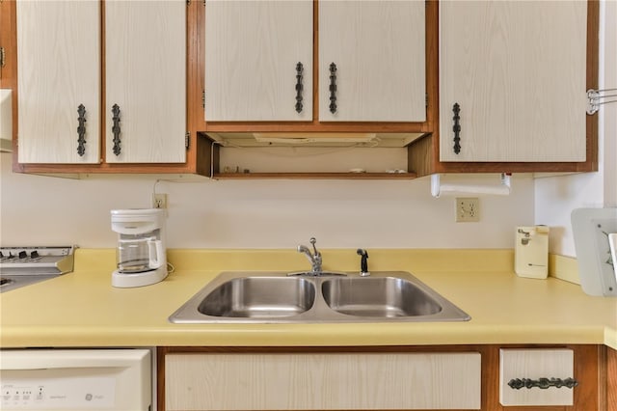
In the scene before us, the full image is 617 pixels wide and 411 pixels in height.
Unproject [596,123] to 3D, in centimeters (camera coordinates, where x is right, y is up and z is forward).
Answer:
(103, 29, 113)

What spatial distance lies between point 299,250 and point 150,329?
66 cm

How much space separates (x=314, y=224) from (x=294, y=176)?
0.25 m

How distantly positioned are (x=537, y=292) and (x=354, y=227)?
719mm

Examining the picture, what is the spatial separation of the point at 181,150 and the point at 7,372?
77 cm

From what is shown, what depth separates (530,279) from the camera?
4.23ft

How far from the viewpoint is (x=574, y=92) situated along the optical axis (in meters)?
1.12

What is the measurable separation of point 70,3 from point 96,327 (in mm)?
1111

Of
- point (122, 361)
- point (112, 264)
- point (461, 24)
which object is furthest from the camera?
point (112, 264)

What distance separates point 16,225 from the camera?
4.78 feet

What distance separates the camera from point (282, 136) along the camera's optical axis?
1.22 metres

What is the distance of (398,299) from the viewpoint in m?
1.32

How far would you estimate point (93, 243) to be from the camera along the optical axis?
1.47 meters

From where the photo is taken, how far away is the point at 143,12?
1.12 meters

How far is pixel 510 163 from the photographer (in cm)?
113

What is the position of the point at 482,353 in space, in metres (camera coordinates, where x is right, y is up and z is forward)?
(0.45, -0.39, 0.83)

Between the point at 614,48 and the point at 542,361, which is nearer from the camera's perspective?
the point at 542,361

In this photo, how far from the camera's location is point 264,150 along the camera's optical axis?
146 cm

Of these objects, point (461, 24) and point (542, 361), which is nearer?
point (542, 361)

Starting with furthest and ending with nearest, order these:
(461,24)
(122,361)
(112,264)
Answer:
(112,264) → (461,24) → (122,361)

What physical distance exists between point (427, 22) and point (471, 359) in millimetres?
1083

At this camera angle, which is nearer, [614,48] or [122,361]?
[122,361]

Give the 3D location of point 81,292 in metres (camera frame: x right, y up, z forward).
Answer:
(-0.80, -0.31, 1.12)
